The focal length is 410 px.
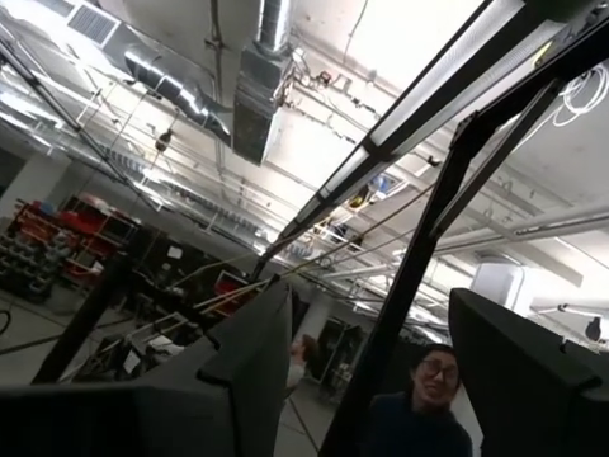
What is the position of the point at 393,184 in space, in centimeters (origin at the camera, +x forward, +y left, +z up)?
(397.5, -88.1, 42.8)

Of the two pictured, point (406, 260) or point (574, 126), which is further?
point (574, 126)

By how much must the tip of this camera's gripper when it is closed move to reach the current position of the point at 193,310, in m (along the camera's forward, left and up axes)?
(1.066, 0.327, -0.209)

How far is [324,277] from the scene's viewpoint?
568.3 cm

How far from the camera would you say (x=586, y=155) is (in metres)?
2.496

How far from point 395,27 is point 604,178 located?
172.0cm

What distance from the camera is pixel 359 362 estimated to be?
2.171 feet

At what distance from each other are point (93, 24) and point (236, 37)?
1.200m

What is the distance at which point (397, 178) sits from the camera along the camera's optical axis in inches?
150.34

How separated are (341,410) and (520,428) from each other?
628mm

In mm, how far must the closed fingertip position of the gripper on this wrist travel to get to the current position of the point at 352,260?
5694

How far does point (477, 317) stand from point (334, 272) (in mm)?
5651

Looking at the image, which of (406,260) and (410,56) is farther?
(410,56)

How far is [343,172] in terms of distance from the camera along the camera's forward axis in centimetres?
252.2

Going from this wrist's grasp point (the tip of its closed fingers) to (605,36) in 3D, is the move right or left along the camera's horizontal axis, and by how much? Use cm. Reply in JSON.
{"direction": "right", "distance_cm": 33.0}

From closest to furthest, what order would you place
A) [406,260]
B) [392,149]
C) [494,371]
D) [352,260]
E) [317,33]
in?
[494,371] < [406,260] < [392,149] < [317,33] < [352,260]

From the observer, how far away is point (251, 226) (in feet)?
19.093

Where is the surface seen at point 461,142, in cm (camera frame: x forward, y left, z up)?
(72.8, -28.6, 15.6)

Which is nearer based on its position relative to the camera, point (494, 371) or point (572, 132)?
point (494, 371)

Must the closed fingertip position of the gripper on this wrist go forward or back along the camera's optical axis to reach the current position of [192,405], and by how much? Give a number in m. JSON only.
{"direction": "back", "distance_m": 0.060}

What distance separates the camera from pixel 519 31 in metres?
1.054

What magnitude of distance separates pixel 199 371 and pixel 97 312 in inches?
40.98

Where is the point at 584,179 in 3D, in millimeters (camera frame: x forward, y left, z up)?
(2694, -1949, 341)

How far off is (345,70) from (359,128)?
1.500ft

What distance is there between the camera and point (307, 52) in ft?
9.357

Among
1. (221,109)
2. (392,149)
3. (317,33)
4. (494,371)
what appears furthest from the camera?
(221,109)

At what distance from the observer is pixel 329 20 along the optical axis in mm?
2594
